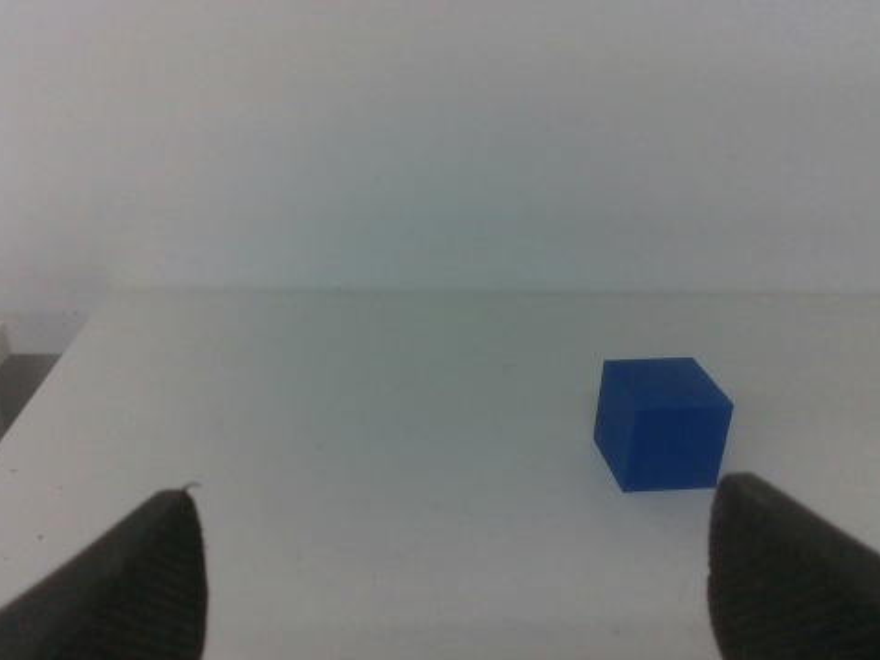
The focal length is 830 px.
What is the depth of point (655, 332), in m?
0.596
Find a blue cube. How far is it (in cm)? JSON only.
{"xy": [662, 426], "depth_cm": 41.3}
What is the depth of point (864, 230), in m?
0.643
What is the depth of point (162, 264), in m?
0.629
